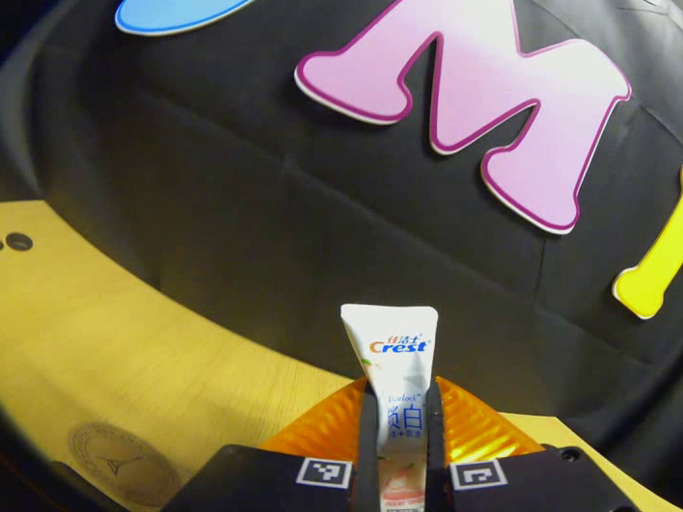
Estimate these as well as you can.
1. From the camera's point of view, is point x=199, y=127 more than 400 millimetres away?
No
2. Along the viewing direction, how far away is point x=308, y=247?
326 millimetres
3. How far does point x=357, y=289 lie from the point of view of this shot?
341 millimetres
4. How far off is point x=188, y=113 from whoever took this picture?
274 millimetres
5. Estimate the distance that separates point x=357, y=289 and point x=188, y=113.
294 millimetres
